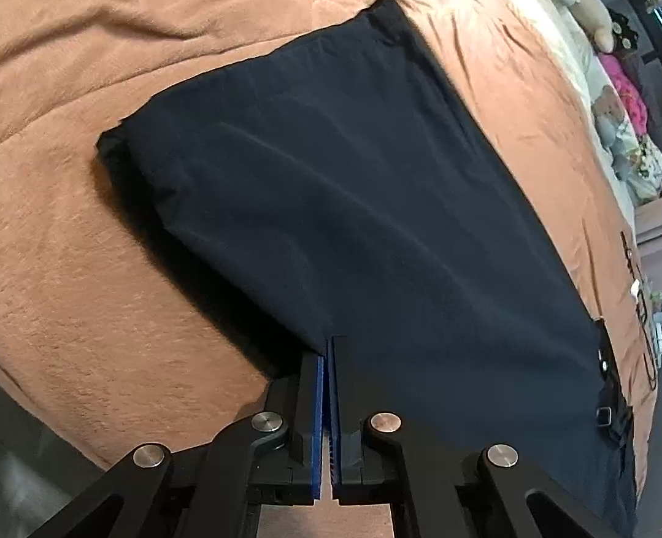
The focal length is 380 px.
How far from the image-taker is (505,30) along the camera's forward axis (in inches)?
22.97

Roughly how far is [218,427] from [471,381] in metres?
0.135

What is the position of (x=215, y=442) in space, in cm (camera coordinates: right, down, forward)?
(-2.4, 3.7, 7.2)

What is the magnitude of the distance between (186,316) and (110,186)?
0.048 m

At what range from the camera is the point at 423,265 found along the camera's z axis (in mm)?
173

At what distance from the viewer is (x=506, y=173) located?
11.12 inches

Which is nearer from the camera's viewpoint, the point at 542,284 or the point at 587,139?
the point at 542,284

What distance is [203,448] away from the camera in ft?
0.240

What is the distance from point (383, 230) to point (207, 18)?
5.25 inches

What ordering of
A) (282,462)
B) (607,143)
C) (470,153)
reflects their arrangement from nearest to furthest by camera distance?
1. (282,462)
2. (470,153)
3. (607,143)

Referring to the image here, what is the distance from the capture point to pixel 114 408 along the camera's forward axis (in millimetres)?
90

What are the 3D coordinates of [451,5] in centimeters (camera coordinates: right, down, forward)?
(16.7, -35.2, 40.6)

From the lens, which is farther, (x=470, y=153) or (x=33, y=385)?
(x=470, y=153)

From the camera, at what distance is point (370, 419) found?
80 millimetres

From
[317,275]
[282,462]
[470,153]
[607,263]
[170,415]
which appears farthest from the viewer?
[607,263]

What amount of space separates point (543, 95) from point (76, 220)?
0.679 m

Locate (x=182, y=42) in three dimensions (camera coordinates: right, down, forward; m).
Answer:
(-0.064, -0.097, 0.134)

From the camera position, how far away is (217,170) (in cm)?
12.2

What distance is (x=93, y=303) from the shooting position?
9.3 centimetres

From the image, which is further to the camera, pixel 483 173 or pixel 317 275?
pixel 483 173

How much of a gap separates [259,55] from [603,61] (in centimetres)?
188.3

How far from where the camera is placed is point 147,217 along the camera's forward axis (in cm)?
11.0

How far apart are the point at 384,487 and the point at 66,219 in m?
0.109
